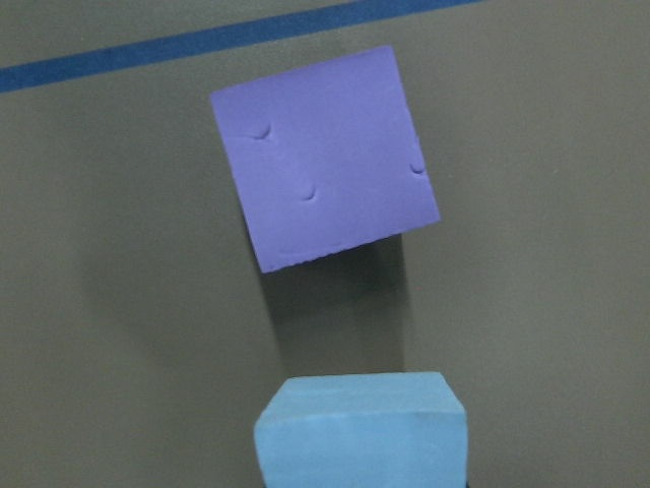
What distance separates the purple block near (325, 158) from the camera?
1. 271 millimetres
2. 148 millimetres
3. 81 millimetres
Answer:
2. 148 millimetres
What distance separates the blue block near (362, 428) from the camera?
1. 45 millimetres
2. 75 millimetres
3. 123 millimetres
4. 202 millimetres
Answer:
3. 123 millimetres
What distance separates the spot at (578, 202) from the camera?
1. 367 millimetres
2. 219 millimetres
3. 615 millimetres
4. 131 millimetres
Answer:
2. 219 millimetres
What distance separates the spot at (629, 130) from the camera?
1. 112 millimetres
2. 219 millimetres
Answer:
2. 219 millimetres
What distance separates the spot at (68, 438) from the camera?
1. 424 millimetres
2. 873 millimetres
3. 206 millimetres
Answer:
3. 206 millimetres
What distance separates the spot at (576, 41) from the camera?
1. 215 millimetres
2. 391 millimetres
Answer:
1. 215 millimetres
